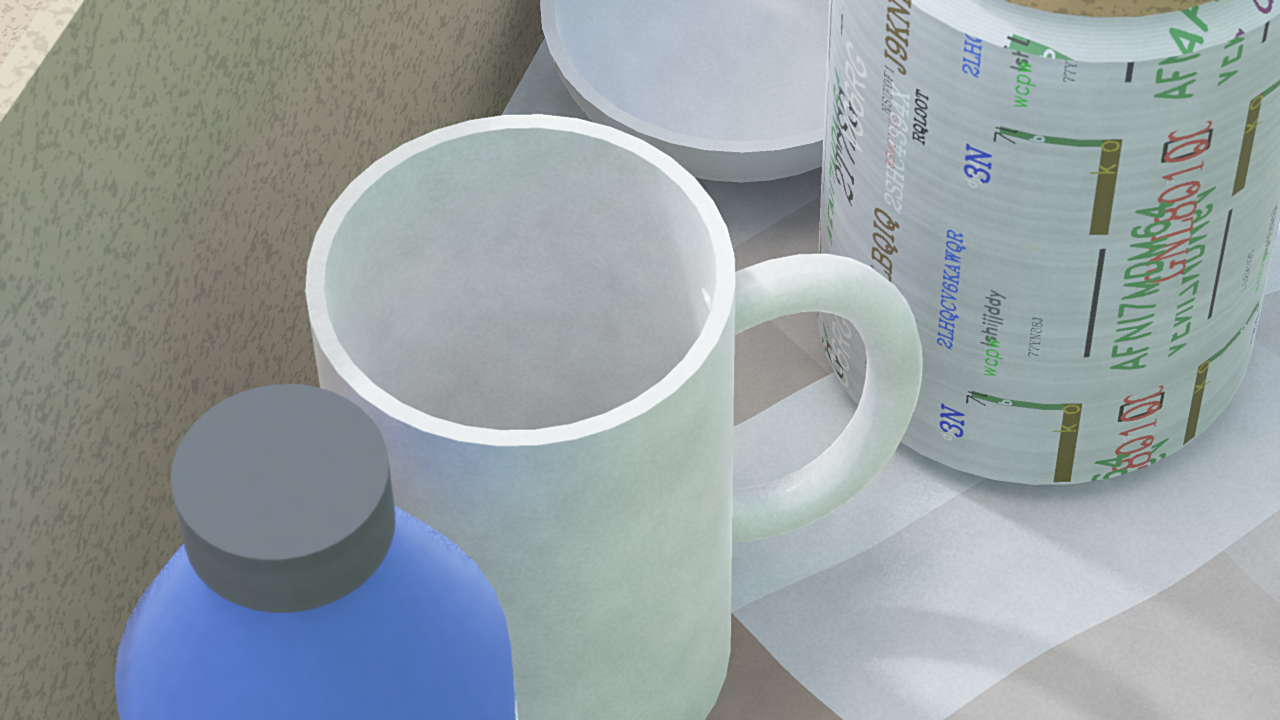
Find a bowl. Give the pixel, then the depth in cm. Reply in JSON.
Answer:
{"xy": [701, 78], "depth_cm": 70.4}

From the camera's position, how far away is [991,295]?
591mm

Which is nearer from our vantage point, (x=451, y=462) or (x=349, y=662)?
(x=349, y=662)

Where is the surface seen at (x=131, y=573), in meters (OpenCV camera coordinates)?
(-0.090, 0.038, 0.574)

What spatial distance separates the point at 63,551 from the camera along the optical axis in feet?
1.78

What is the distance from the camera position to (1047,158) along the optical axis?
0.56 meters

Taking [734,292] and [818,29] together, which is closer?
[734,292]

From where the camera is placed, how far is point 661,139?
0.66 meters

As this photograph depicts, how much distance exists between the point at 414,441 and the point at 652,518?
46 mm

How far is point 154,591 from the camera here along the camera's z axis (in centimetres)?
47.8

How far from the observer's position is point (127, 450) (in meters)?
0.56

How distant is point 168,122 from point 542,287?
8.5 cm

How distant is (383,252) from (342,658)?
0.12 meters

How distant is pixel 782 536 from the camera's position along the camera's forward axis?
24.95 inches

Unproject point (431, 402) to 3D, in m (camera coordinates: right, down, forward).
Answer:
(-0.039, 0.008, 0.603)

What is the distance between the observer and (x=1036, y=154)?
1.833ft

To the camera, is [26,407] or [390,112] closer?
[26,407]

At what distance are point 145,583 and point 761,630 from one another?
4.68 inches
